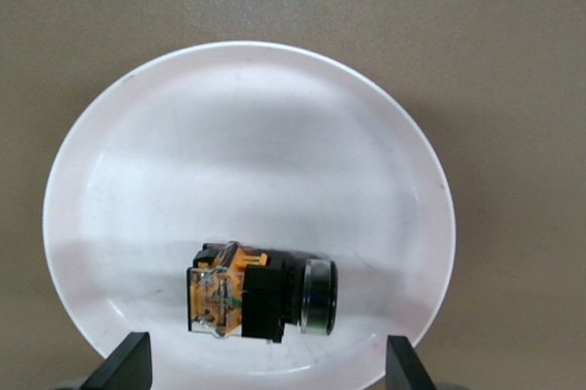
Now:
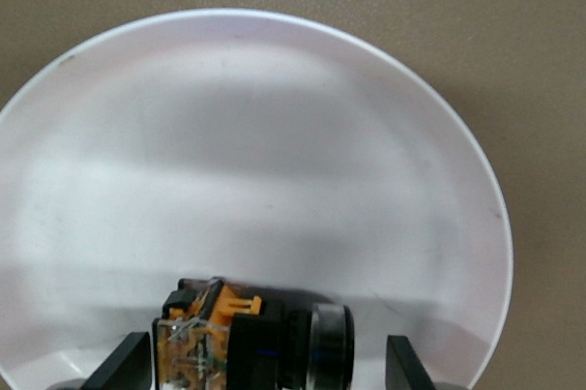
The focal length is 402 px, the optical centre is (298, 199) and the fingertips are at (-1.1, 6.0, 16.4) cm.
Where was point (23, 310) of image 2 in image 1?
[84, 269]
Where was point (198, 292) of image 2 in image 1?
[218, 252]
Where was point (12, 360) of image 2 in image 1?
[79, 308]
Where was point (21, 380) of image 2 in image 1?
[85, 323]
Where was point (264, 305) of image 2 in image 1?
[269, 259]
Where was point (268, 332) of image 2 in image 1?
[273, 278]
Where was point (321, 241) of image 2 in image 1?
[312, 211]
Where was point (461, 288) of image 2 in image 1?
[418, 245]
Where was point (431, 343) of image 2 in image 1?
[397, 289]
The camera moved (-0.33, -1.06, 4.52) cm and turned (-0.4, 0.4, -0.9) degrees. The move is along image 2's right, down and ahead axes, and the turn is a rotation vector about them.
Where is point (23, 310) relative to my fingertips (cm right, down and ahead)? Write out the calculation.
Match in image 1: (84, 269)
Lens distortion: small
Without the rotation = (84, 269) rotated by (0.4, -0.4, 0.9) degrees = (80, 263)
Disparity in x = 80 - 23 = 57 px
Pixels from centre = 80 - 298 = -218 px
Depth = (focal length * move right - pixels from centre * move ahead) / disparity = (402 * (-0.33) - (-218) * 4.52) / 57 = (-132.66 - (-985.36)) / 57 = 852.7 / 57 = 15.0 cm
Right of the camera = (x - centre x) * depth / focal length = (23 - 298) * 15.0 / 402 = -10.3 cm
Down from the camera = (y - centre y) * depth / focal length = (310 - 199) * 15.0 / 402 = 4.1 cm
Offset = (right, down, depth) - fingertips = (-10.3, 4.1, 15.0) - (-1.1, 6.0, 16.4) = (-9.2, -1.9, -1.4) cm
Would closing now pinch that exact spot? no
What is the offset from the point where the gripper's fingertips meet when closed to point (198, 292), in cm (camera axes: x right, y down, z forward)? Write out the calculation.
Match in image 1: (218, 252)
Lens distortion: small
Without the rotation = (218, 252) rotated by (0.4, -0.4, 0.9) degrees = (214, 248)
Disparity in y = 248 - 292 = -44 px
Pixels from centre = 248 - 199 = 49 px
Depth = (focal length * move down - pixels from centre * move ahead) / disparity = (402 * (-1.06) - 49 * 4.52) / (-44) = (-426.12 - 221.48) / (-44) = -647.6 / (-44) = 14.7 cm
Right of the camera = (x - centre x) * depth / focal length = (198 - 298) * 14.7 / 402 = -3.7 cm
Down from the camera = (y - centre y) * depth / focal length = (292 - 199) * 14.7 / 402 = 3.4 cm
Offset = (right, down, depth) - fingertips = (-3.7, 3.4, 14.7) - (-1.1, 6.0, 16.4) = (-2.6, -2.6, -1.7) cm
Would closing now pinch that exact spot? no
